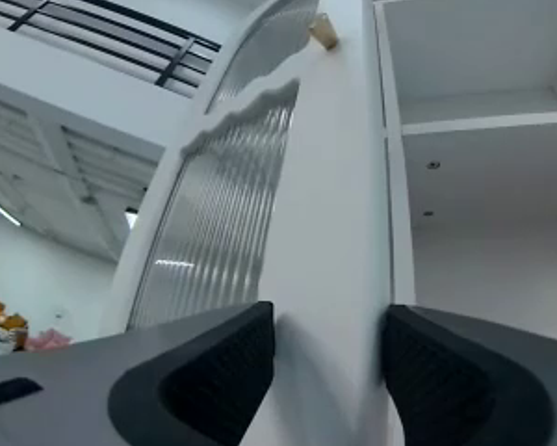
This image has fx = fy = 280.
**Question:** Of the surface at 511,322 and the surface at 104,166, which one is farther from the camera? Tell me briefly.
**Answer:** The surface at 104,166 is farther.

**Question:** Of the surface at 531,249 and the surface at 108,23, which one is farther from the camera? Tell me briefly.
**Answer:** The surface at 108,23 is farther.

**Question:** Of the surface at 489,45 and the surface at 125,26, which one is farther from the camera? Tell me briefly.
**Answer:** The surface at 125,26 is farther.

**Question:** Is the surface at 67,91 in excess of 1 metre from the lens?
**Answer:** yes

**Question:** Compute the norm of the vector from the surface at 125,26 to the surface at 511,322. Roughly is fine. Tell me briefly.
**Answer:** Straight line: 3.0 metres.

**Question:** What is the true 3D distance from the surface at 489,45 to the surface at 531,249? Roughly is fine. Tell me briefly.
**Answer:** It comes to 0.4 metres.

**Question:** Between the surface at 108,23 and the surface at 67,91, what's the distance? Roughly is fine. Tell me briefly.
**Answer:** My estimate is 1.0 metres.

